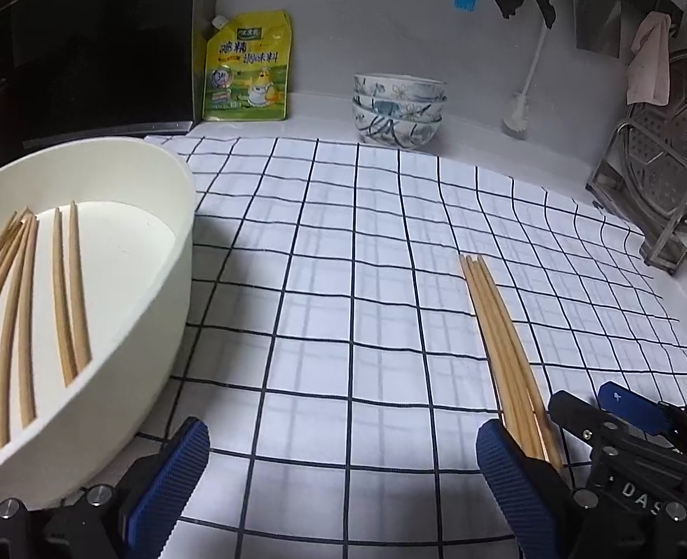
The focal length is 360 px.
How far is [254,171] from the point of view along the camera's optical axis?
0.35 m

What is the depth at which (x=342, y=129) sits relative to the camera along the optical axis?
1.602 ft

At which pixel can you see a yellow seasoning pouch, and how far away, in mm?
(247, 68), 450 mm

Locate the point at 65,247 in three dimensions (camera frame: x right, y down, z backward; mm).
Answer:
(-208, -31, -214)

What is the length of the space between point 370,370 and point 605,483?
0.14m

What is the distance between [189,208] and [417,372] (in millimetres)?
155

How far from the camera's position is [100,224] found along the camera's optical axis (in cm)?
23.5

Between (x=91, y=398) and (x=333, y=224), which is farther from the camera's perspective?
(x=333, y=224)

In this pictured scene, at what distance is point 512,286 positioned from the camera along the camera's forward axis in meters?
0.28

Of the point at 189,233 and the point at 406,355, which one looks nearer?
the point at 189,233

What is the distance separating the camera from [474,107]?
1.622ft

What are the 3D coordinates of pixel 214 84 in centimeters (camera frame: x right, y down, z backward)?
(-18.7, -29.1, -45.5)

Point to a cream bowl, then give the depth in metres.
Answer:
[167, 305], 0.137 metres

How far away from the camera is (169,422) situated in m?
0.16

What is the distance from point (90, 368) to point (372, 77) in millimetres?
394

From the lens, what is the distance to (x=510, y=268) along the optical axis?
0.30 metres

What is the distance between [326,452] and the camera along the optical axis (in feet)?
0.54

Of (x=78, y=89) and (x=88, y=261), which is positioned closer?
(x=88, y=261)

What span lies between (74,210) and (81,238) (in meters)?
0.05
